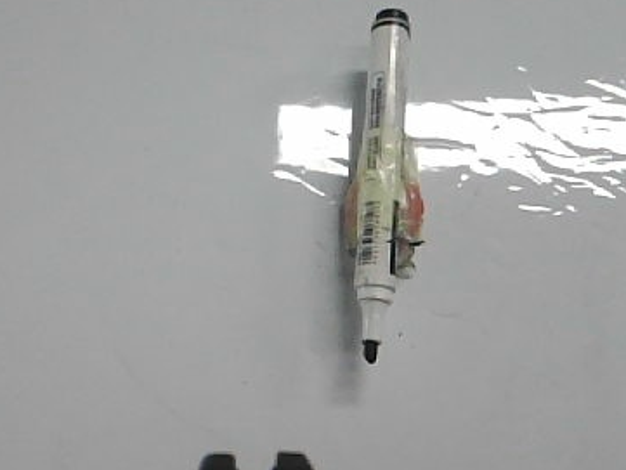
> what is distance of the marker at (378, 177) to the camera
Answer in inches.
12.1
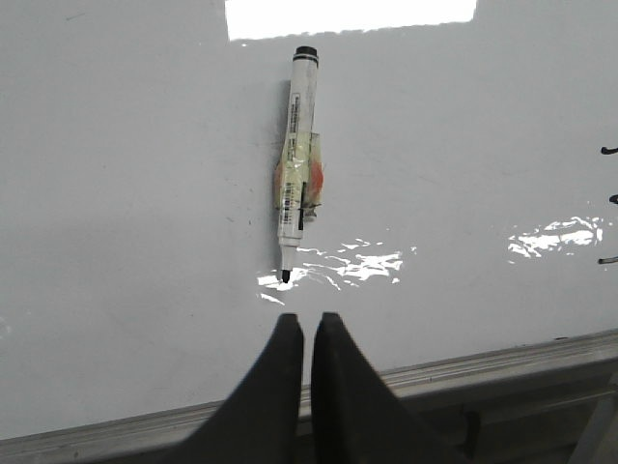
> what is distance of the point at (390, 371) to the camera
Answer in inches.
11.7
